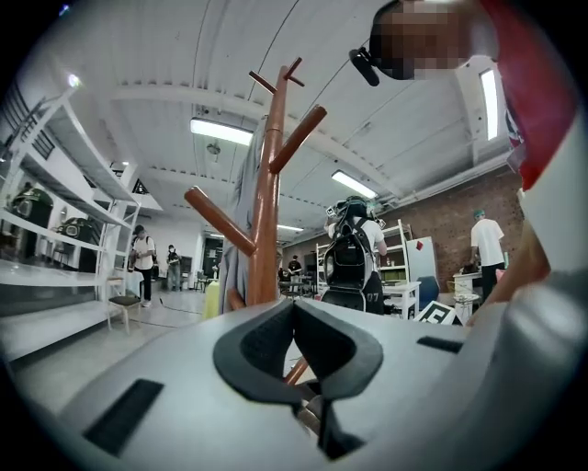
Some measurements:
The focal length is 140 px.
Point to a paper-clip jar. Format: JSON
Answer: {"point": null}
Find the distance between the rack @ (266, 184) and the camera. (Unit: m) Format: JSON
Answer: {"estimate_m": 0.18}
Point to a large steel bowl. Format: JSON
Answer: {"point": null}
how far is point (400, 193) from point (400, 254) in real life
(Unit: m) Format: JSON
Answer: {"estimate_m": 1.51}
